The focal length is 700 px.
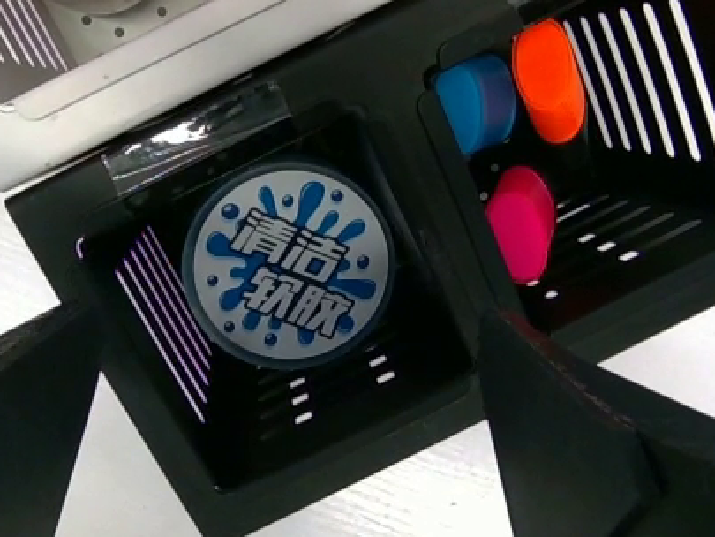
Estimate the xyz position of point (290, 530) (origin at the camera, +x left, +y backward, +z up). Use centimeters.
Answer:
(3.3, -33.5, -12.5)

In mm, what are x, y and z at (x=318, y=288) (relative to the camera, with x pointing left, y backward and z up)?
(12, -209, -6)

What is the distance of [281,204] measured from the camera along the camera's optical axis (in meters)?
0.201

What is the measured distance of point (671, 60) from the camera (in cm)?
20.3

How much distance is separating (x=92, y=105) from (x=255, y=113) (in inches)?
1.46

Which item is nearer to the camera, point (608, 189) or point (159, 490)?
point (608, 189)

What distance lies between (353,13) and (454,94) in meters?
0.038

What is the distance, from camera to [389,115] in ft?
0.540

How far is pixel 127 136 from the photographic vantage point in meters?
0.158

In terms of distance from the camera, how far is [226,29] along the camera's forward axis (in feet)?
0.503

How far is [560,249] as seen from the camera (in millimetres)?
230

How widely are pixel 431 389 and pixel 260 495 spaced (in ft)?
0.174

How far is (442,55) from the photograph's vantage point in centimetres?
16.3

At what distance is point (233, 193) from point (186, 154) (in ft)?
0.132

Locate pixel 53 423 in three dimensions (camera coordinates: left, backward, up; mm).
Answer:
(54, -121, -28)

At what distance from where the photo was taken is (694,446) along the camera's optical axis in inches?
3.02

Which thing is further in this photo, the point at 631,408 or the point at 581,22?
the point at 581,22

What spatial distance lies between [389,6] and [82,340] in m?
0.101

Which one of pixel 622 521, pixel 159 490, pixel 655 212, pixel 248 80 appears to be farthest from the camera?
pixel 159 490

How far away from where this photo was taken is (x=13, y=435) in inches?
4.14

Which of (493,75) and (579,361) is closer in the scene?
(579,361)

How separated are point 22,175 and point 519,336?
115 mm

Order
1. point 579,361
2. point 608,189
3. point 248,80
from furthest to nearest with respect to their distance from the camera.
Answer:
point 608,189, point 248,80, point 579,361
